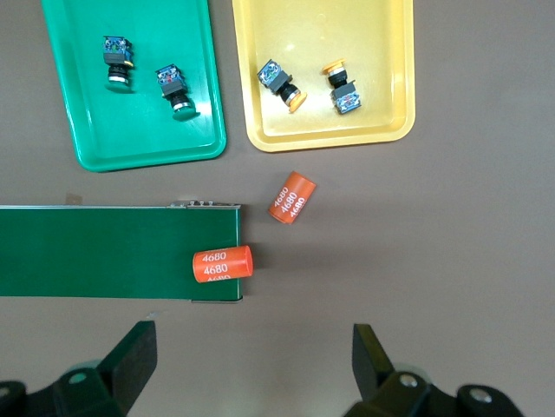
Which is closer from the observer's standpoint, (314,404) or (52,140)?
(52,140)

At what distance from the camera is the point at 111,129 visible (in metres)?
0.565

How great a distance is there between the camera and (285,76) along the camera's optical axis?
0.511m

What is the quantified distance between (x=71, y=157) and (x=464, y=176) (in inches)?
26.31

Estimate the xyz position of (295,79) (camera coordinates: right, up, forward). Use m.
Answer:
(0.025, 0.209, 0.539)

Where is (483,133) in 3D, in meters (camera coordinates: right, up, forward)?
(0.331, 0.124, 0.541)

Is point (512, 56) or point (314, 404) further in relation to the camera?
point (314, 404)

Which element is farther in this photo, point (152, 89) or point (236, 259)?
point (152, 89)

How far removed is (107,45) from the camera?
1.684 feet

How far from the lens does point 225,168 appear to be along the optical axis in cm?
56.9

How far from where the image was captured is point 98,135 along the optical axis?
56.7 centimetres

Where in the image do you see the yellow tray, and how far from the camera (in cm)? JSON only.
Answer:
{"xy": [321, 130], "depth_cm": 55.3}

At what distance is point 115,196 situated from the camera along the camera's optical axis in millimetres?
584

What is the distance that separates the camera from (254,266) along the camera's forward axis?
59.6 centimetres

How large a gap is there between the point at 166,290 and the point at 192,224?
11.9 cm

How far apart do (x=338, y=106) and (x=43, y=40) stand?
19.28 inches

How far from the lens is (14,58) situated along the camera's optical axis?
54.8cm

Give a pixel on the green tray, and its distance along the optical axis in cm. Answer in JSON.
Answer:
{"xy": [139, 152], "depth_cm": 57.0}

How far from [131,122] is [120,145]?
4.4 centimetres
